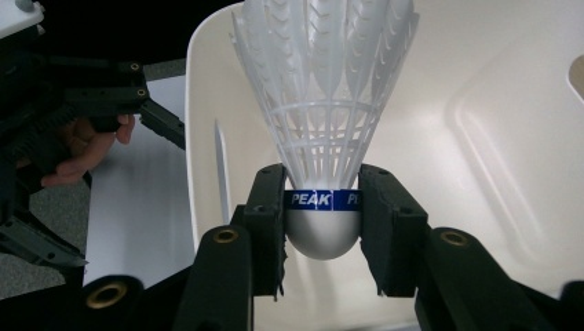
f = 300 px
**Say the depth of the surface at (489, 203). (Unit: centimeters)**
26.4

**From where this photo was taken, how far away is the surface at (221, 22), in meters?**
0.180

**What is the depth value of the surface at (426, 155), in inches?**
11.4

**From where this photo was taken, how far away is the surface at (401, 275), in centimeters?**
7.3

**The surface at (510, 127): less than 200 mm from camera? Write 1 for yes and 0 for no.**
0

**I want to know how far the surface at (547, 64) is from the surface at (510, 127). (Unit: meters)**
0.058

